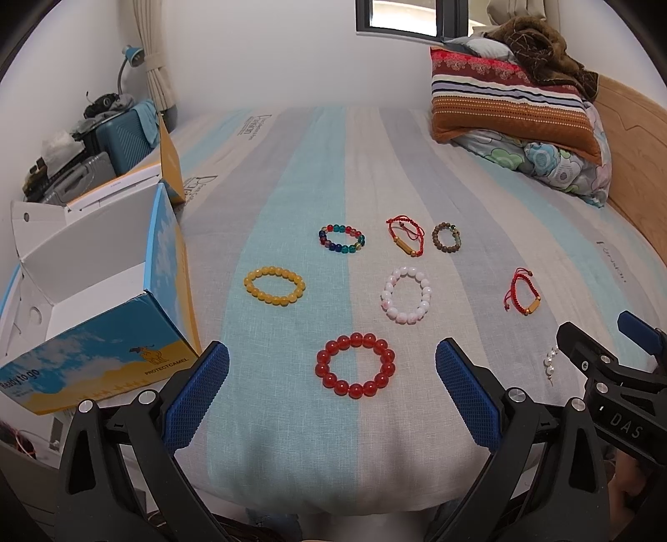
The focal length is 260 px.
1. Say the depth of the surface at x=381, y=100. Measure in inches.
approx. 40.0 in
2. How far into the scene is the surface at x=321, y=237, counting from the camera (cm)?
approx. 36.7 cm
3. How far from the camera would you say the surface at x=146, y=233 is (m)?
approx. 0.316 m
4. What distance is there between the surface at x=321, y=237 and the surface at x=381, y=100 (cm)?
approx. 104.8 cm
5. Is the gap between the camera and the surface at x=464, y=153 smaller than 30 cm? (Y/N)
N
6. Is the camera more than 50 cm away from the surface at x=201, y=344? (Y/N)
N
